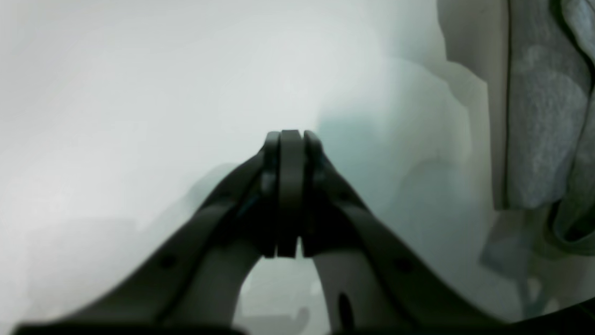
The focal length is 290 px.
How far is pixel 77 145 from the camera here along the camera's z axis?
0.455ft

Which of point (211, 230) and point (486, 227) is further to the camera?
point (486, 227)

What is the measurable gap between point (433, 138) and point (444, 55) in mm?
53

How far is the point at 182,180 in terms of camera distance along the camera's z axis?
0.151 meters

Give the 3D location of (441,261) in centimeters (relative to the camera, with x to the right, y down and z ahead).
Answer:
(9.3, 6.1, 19.0)

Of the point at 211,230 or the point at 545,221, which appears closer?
the point at 211,230

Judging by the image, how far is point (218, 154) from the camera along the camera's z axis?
0.506 ft

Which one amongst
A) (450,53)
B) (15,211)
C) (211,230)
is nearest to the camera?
(211,230)

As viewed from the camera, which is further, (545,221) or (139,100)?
(545,221)

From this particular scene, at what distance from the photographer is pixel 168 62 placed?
0.147 meters

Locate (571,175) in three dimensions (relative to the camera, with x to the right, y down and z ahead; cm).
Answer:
(19.0, 0.6, 20.3)

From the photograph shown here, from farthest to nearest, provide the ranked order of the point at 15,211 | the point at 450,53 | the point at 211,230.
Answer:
the point at 450,53, the point at 15,211, the point at 211,230

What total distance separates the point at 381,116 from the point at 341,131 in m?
0.027

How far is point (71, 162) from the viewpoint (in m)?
0.138

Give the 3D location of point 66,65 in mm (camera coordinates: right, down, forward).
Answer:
(-110, -48, 136)

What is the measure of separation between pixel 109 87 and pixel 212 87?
0.162 ft

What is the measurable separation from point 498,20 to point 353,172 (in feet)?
0.468

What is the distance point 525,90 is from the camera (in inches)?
7.51

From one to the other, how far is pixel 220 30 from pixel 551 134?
0.215 m

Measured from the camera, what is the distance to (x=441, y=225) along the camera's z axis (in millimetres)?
188

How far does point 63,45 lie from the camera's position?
0.135m

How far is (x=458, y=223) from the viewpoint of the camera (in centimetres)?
19.2

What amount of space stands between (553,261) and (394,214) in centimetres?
13.8
